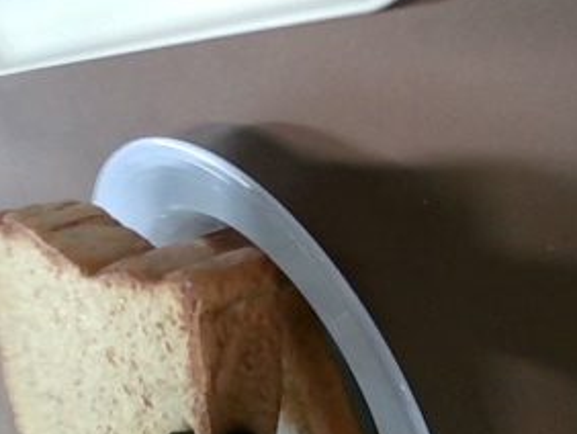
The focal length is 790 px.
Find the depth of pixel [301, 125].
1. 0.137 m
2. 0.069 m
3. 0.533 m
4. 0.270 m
4.
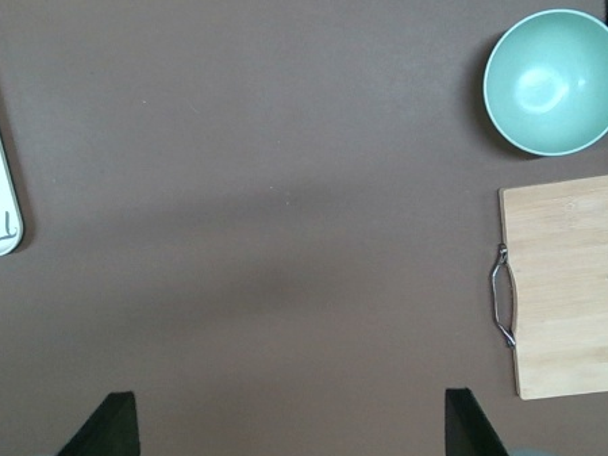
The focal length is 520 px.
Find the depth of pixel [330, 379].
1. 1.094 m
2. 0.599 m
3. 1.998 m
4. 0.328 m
2.
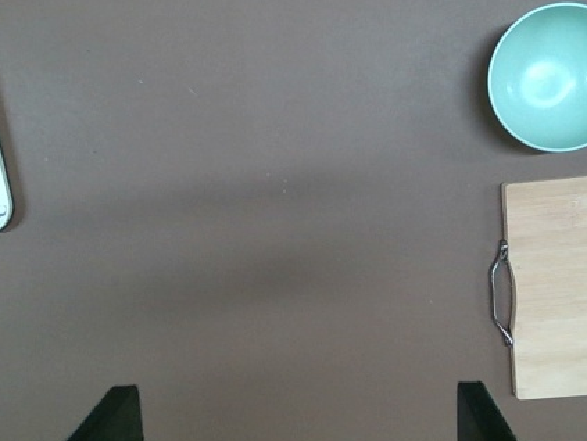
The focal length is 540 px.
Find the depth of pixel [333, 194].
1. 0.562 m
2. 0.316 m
1.
